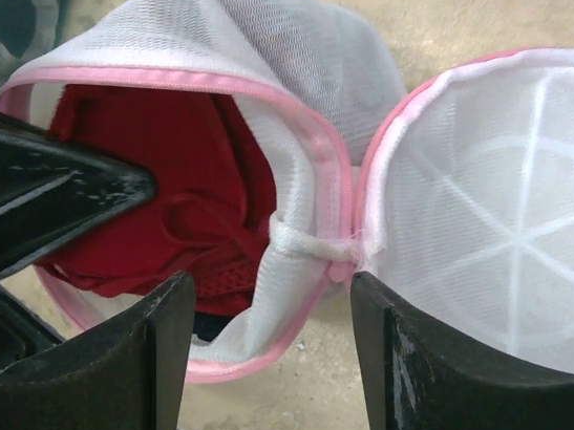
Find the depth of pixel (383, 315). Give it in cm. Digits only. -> 10.6
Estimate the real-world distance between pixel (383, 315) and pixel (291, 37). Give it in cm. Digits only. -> 10.4
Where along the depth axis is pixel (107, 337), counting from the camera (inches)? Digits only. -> 3.5
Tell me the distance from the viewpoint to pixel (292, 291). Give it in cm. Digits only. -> 15.2
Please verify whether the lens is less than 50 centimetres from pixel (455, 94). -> yes
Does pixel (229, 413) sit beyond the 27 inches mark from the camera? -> no
